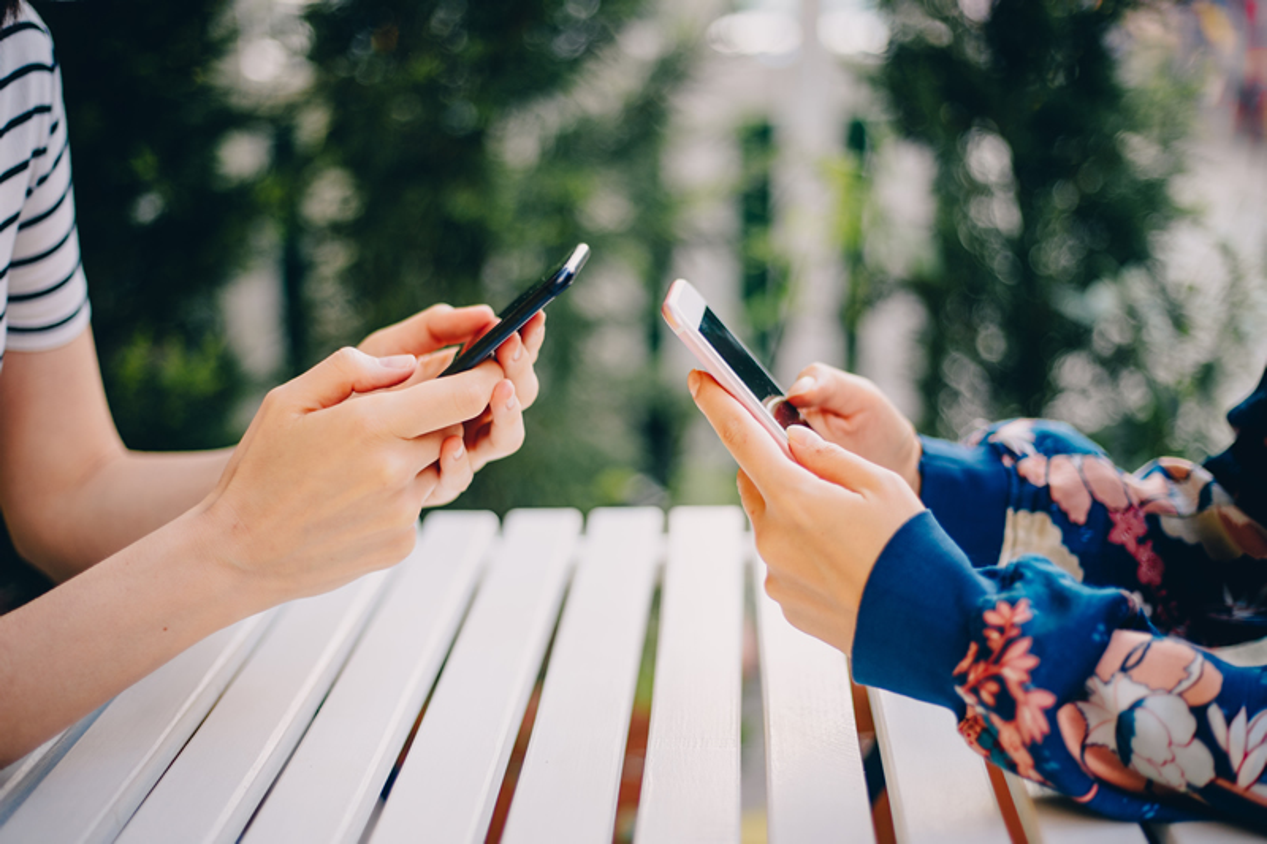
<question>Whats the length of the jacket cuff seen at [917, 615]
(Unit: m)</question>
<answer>I'd guess 0.091 m.</answer>
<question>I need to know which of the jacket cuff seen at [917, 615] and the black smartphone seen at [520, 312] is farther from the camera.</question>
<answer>The black smartphone is the more distant one.</answer>
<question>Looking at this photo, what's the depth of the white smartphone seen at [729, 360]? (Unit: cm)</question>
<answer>Roughly 56.4 cm from the viewpoint.</answer>
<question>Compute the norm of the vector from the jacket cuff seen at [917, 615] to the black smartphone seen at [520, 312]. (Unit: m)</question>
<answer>Around 0.274 m, point to point.</answer>
